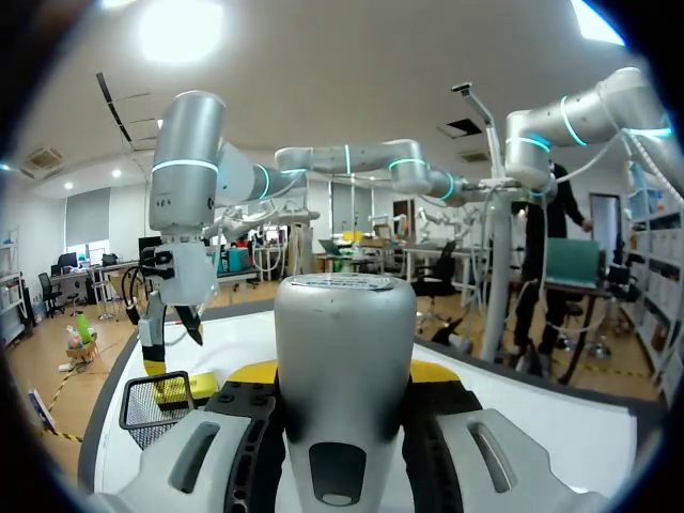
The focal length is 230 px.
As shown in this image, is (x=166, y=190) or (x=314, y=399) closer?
(x=314, y=399)

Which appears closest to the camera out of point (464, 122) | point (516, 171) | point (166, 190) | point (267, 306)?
point (166, 190)

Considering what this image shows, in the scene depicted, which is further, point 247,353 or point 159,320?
point 247,353

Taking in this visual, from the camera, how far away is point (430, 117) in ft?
8.186

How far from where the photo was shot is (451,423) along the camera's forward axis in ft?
0.165

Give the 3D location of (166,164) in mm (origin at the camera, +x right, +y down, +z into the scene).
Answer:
(-214, -119, 182)

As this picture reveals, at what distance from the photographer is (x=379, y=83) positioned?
187.5 cm

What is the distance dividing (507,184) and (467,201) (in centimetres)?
22.2

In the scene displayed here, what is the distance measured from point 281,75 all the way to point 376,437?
8.664 feet

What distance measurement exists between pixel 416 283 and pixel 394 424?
2.204 metres

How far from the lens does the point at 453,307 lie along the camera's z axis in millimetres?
2821

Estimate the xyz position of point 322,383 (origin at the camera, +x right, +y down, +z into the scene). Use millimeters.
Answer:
(-8, 38, 66)

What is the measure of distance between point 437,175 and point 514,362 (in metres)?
1.116

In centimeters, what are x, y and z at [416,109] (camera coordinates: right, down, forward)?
(89.4, -202.7, 235.4)

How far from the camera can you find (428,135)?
10.101 ft

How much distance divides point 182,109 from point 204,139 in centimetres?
6.1

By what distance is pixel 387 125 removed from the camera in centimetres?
290.3

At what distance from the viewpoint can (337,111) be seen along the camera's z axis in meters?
2.515

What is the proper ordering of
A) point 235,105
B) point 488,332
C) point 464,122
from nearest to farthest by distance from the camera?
point 488,332 < point 235,105 < point 464,122

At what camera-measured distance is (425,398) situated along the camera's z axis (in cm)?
6.8

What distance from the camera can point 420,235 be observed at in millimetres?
3669

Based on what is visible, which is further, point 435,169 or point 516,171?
point 435,169

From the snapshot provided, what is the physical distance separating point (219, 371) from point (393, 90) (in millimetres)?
2830
